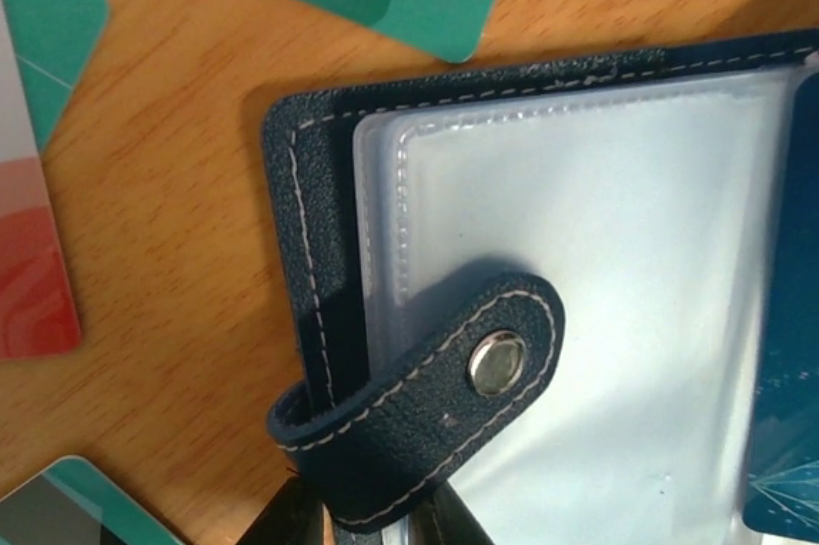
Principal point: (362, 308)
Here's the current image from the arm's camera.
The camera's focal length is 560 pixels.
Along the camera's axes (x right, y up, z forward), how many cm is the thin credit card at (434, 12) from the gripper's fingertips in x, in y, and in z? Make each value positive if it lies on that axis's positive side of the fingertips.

(0.9, 7.2, -2.3)

